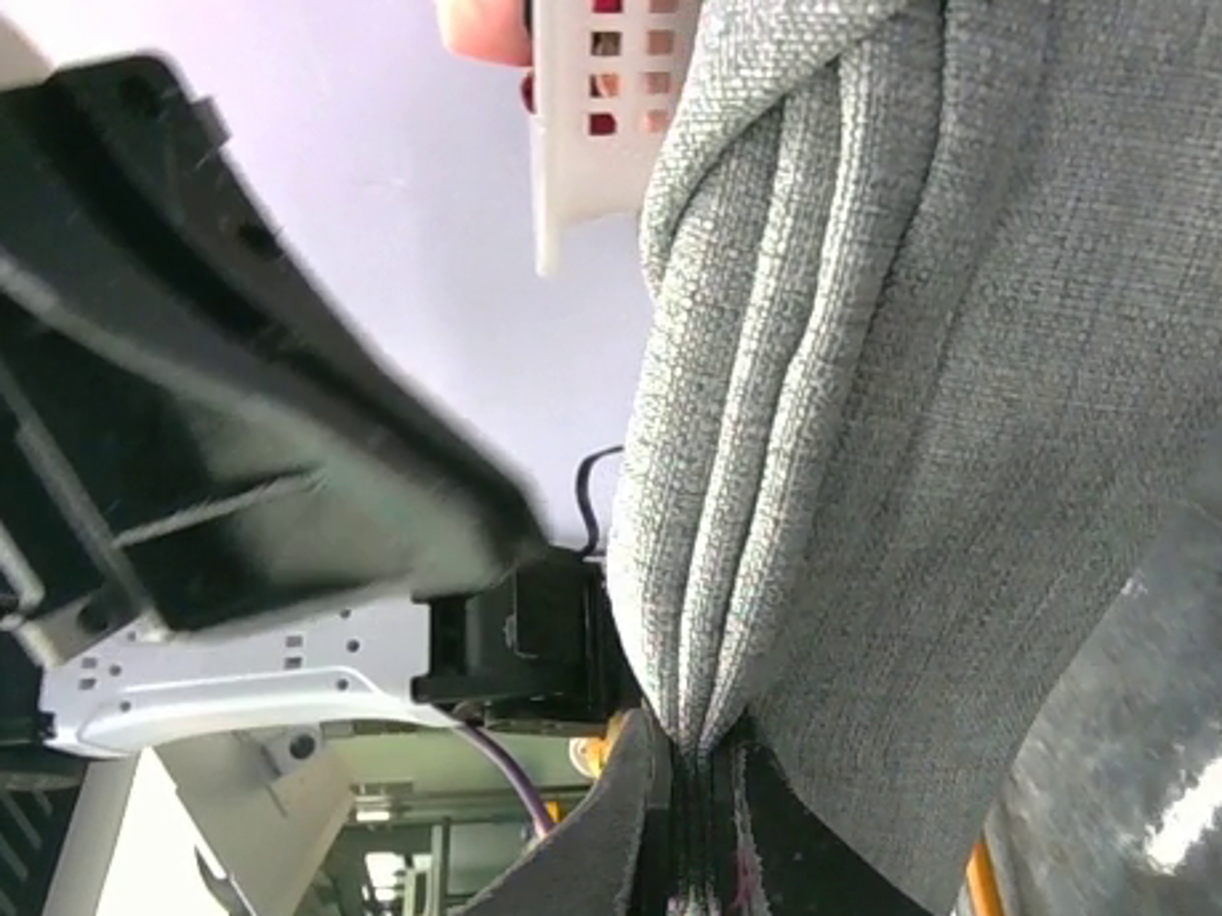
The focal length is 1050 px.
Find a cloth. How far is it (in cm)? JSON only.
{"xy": [989, 217], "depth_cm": 11.5}
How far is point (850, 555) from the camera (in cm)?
13.3
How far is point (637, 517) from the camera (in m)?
0.129
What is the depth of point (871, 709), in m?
0.146
